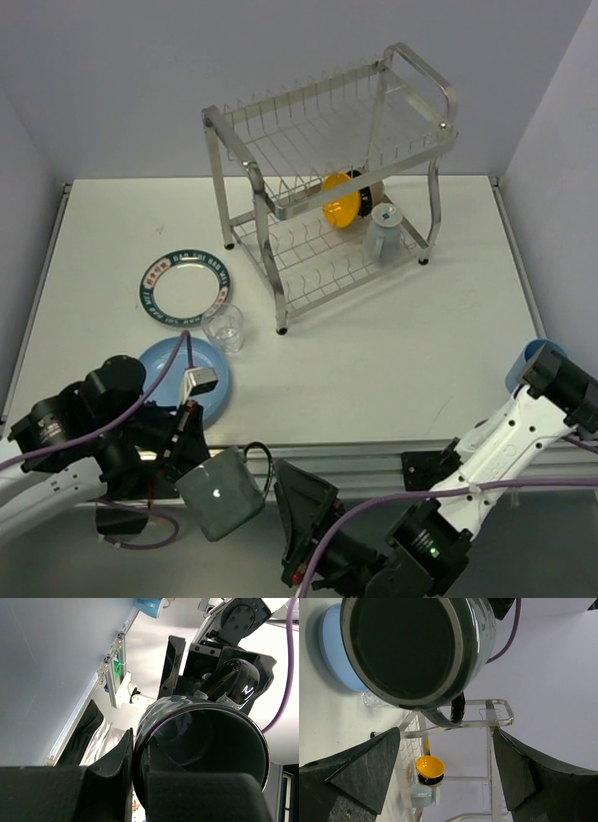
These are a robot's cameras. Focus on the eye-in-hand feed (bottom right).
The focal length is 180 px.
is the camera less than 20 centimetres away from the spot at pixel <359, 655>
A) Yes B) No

A) Yes

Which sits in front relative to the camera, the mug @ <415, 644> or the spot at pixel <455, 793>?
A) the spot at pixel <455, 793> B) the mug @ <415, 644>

B) the mug @ <415, 644>

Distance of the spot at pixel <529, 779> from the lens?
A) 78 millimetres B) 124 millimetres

A) 78 millimetres

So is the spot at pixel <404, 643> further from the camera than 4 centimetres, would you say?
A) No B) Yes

B) Yes

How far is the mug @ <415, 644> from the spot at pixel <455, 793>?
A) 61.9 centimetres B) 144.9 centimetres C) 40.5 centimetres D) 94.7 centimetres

D) 94.7 centimetres

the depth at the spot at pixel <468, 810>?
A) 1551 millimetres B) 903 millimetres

B) 903 millimetres

